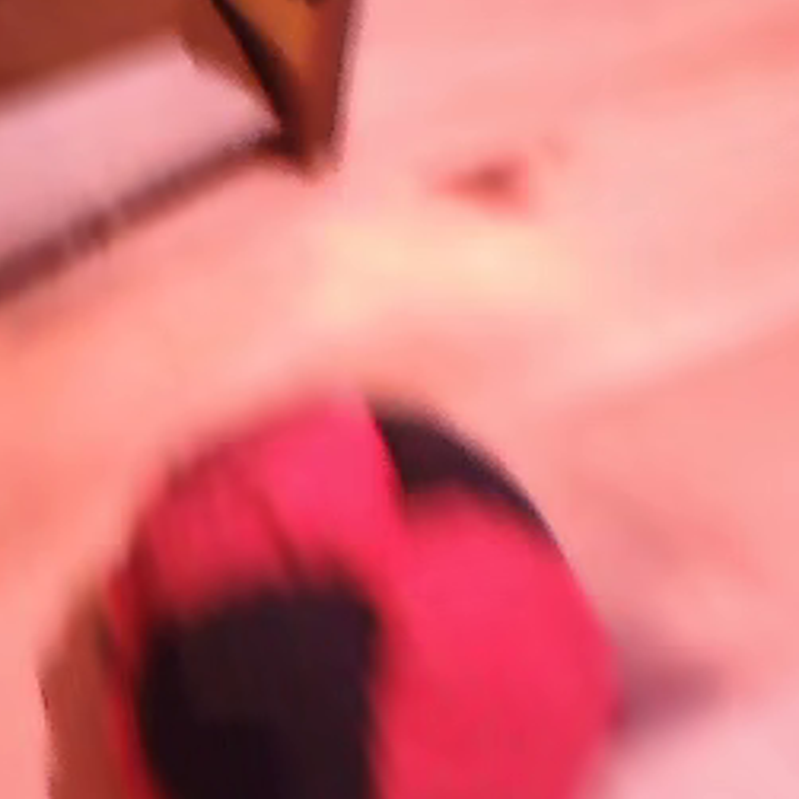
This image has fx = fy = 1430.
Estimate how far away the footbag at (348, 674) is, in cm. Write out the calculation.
True span ≈ 5.1 cm
Opposite edges: (114, 681), (614, 667)
Span in the image = √((614 - 114)² + (681 - 667)²) = 500 px
Depth = focal length · true span / span in the image = 1430 · 5.1 / 500 = 14.6 cm
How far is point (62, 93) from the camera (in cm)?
21.5
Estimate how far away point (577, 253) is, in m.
0.23
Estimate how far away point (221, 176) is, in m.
0.23
